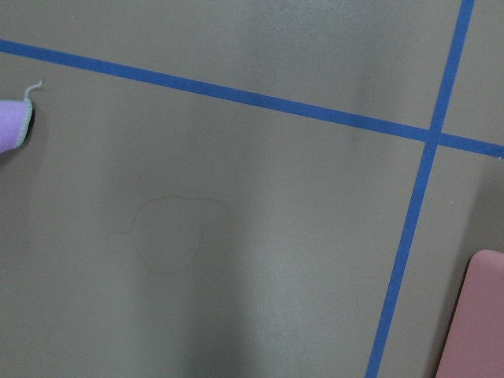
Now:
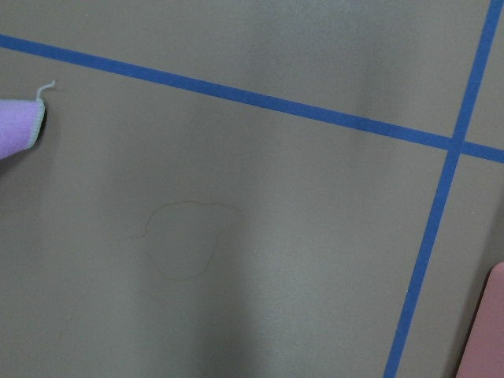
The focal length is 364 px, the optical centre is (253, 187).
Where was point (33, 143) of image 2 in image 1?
[21, 142]
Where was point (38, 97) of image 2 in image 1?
[26, 97]
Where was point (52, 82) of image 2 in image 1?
[39, 82]
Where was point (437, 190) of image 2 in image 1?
[416, 181]
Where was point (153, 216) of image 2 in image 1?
[140, 212]
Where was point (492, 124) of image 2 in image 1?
[468, 116]
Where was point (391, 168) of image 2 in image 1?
[371, 161]
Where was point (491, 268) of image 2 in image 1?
[471, 256]
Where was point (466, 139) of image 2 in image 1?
[443, 131]
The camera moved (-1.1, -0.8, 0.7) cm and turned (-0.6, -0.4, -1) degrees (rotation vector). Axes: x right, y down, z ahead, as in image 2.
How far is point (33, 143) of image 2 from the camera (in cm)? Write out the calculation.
Same point in image 1: (21, 142)
Lens distortion: small
With the camera's turn undone = (21, 142) rotated by (0.6, 0.4, 1) degrees = (25, 134)
Disparity in y = 134 − 143 = -9 px, too small to triangulate
Depth ≈ 29.9 cm
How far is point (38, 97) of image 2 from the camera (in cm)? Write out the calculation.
Same point in image 1: (26, 97)
Lens distortion: small
With the camera's turn undone = (26, 97) rotated by (0.6, 0.4, 1) degrees = (31, 89)
Disparity in y = 89 − 97 = -8 px, too small to triangulate
Depth ≈ 29.9 cm
